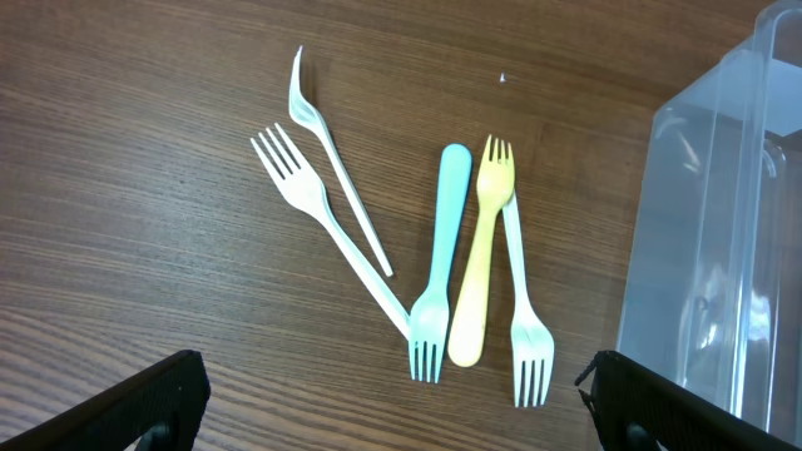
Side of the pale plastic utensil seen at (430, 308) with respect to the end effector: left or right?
right
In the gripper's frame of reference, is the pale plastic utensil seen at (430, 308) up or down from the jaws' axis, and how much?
8.9 centimetres down
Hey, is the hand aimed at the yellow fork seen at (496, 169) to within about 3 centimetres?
no
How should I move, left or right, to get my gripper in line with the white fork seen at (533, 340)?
right
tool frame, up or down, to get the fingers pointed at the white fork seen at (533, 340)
down
